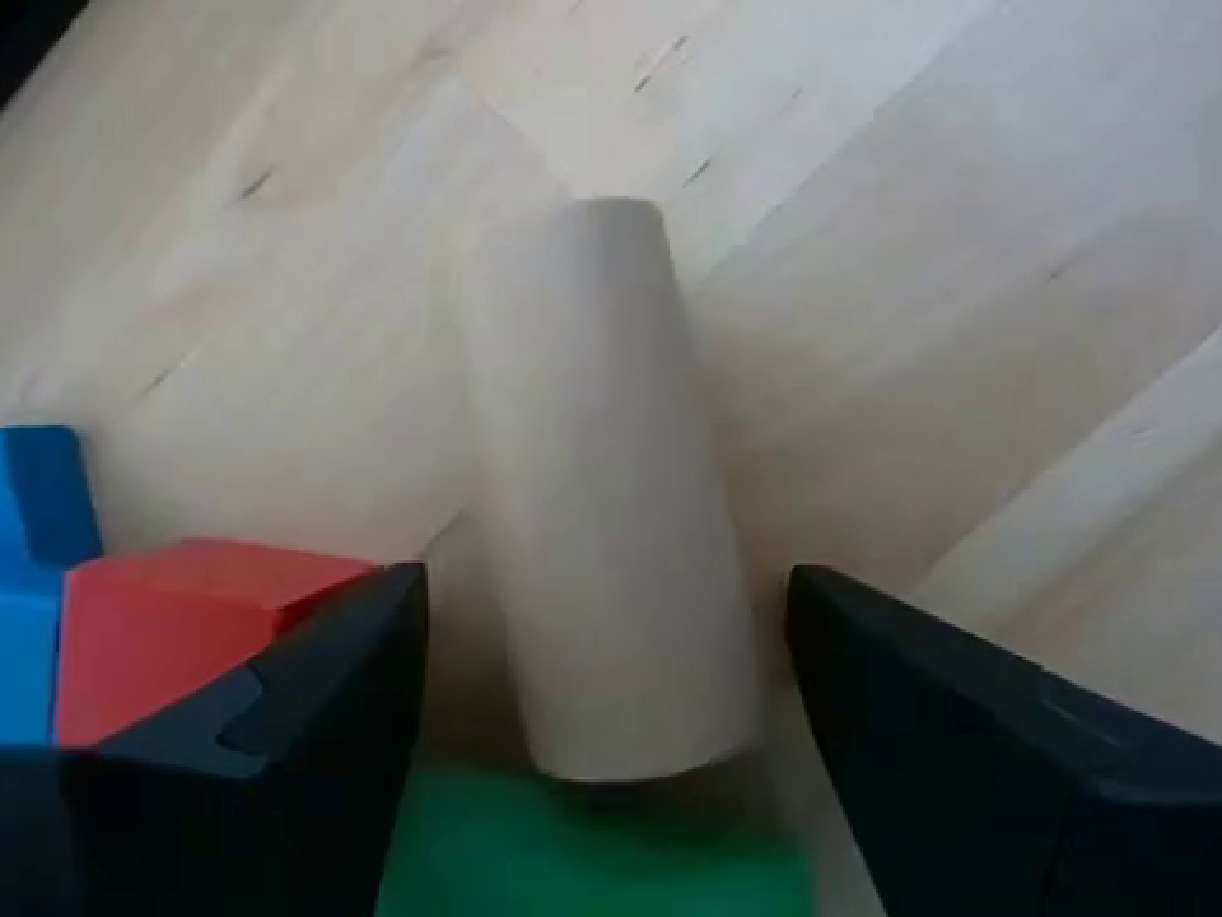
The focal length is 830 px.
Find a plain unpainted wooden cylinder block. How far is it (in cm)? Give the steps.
Location: (612, 543)
Opposite edges: (539, 217), (663, 776)
Span in pixels = √((663 - 539)² + (776 - 217)²) = 573 px
Actual span ≈ 6.4 cm
Distance from the camera = focal length · actual span / span in pixels = 830 · 6.4 / 573 = 9.3 cm
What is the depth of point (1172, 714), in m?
0.100
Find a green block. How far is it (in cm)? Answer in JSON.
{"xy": [502, 852], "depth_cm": 9.3}
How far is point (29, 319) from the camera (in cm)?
13.1
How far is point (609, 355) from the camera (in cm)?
9.1
